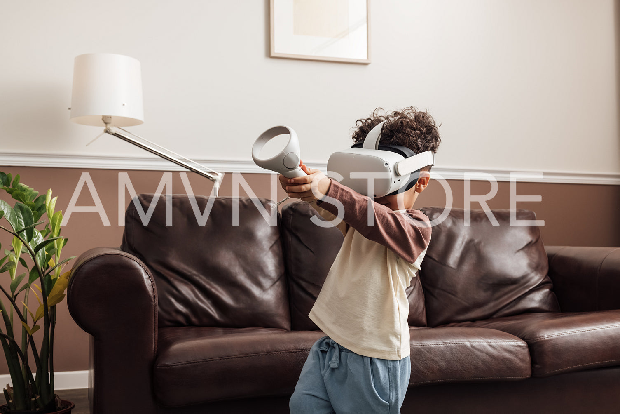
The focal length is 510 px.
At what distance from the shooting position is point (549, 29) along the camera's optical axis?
3.08 meters

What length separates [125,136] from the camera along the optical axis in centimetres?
228

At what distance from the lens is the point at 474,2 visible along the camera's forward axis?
2980 millimetres

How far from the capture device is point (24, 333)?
182 centimetres

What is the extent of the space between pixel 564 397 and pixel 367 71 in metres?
1.85

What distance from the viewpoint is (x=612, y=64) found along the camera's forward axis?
125 inches

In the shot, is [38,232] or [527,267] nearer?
[38,232]

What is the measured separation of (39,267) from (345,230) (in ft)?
3.60

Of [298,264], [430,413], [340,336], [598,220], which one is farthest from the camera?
[598,220]

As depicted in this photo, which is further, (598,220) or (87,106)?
(598,220)

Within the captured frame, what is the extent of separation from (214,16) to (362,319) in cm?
203

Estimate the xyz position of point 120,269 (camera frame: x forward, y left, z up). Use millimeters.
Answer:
(1405, 520, -170)

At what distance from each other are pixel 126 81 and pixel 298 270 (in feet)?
3.51

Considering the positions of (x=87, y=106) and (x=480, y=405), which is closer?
(x=480, y=405)

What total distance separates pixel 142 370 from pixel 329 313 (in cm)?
59

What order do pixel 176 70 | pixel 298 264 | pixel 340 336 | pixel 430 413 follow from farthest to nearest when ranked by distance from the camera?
pixel 176 70
pixel 298 264
pixel 430 413
pixel 340 336

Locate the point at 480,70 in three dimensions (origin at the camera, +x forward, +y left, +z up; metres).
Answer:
(2.98, -0.99, 0.79)

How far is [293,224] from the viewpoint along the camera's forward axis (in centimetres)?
206

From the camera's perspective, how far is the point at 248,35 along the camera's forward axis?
2.66 meters

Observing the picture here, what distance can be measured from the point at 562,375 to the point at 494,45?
2.03 m

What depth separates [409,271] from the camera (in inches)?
46.1

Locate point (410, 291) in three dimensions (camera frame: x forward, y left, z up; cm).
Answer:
(209, -41, -34)

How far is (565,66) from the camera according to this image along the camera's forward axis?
310 cm
